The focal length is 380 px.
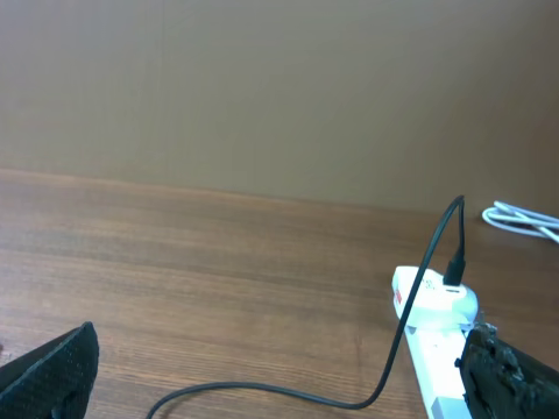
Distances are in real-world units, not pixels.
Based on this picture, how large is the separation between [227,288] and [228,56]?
0.341m

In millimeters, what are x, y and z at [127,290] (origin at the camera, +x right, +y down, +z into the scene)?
(-159, 85, 394)

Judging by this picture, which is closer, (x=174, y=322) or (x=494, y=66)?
(x=174, y=322)

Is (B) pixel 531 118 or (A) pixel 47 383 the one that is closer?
(A) pixel 47 383

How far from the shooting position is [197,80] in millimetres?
571

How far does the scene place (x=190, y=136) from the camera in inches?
24.01

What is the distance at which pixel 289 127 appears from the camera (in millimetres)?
594

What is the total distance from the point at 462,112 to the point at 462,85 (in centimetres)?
4.0

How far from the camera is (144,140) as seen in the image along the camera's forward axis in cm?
61.7

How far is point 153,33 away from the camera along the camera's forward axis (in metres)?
0.545

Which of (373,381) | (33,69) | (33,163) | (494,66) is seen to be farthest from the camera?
(33,163)

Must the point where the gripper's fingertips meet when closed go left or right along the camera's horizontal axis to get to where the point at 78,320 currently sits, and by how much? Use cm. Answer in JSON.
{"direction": "left", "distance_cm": 18.6}

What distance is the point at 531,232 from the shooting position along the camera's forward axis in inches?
23.70

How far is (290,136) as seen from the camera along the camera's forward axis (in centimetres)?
60.1

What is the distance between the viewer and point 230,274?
1.426 feet

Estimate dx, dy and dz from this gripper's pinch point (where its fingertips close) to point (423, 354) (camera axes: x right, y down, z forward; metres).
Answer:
(0.123, 0.089, 0.225)

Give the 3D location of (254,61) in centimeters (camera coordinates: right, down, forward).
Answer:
(-3.7, -21.8, 55.4)

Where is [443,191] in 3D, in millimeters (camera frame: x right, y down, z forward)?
(274, -30, 630)

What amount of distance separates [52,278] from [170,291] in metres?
0.126

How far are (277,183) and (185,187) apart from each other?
15.7 cm

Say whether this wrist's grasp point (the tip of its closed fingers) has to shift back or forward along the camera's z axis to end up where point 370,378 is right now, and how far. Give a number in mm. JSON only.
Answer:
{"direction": "forward", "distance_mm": 223}

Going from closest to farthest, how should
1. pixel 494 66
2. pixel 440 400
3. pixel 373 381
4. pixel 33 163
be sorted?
1. pixel 440 400
2. pixel 373 381
3. pixel 494 66
4. pixel 33 163

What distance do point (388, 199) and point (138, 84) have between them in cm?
44.3

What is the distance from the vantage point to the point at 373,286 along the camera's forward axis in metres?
0.438

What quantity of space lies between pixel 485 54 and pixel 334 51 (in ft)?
0.702

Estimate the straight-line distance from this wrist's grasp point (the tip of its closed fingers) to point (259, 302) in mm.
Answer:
309

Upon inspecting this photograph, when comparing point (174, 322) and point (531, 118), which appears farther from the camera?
point (531, 118)
